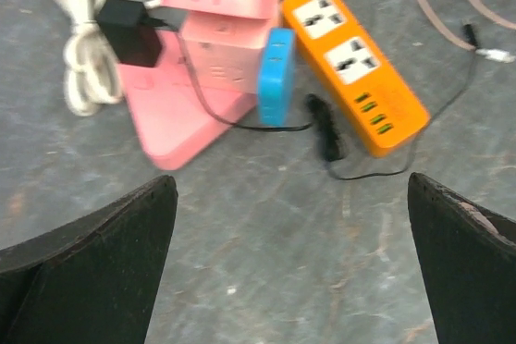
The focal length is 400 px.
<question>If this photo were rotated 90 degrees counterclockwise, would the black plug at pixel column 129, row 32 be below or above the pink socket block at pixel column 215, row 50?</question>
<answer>below</answer>
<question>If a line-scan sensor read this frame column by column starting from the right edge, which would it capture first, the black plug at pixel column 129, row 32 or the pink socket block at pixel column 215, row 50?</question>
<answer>the pink socket block</answer>
